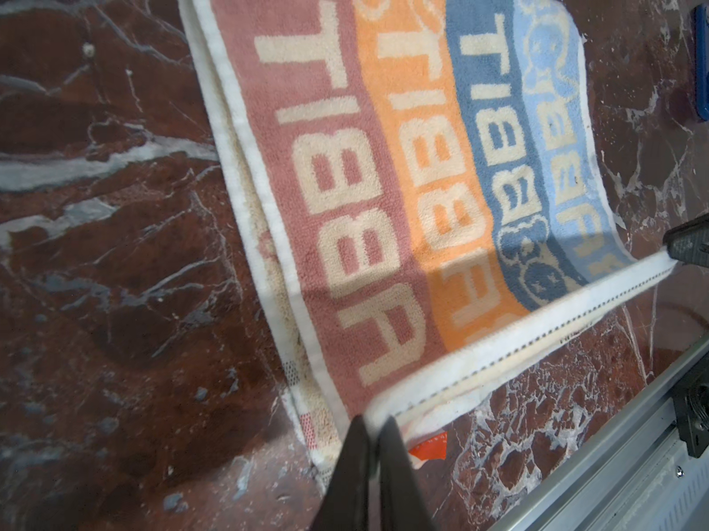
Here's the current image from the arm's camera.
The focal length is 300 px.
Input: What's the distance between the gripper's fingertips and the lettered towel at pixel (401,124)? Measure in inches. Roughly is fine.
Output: 6 inches
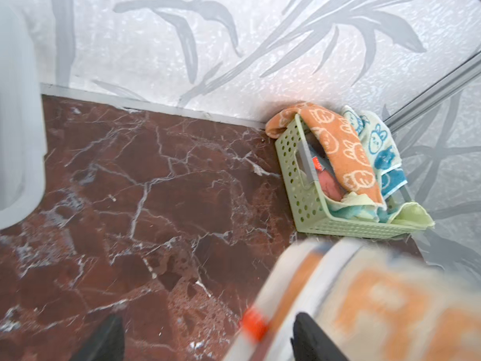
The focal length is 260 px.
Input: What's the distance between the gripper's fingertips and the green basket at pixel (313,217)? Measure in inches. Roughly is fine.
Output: 16 inches
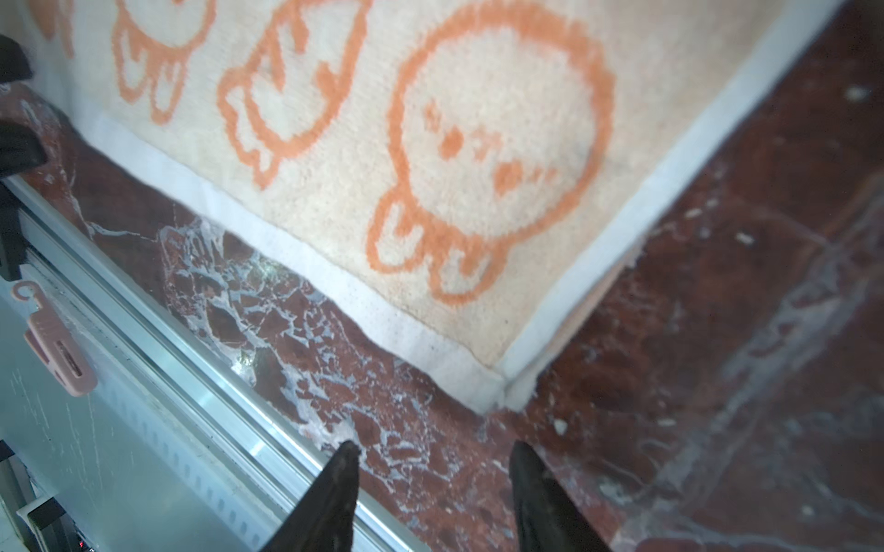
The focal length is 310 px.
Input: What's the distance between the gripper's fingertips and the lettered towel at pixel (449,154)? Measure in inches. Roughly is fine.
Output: 3 inches
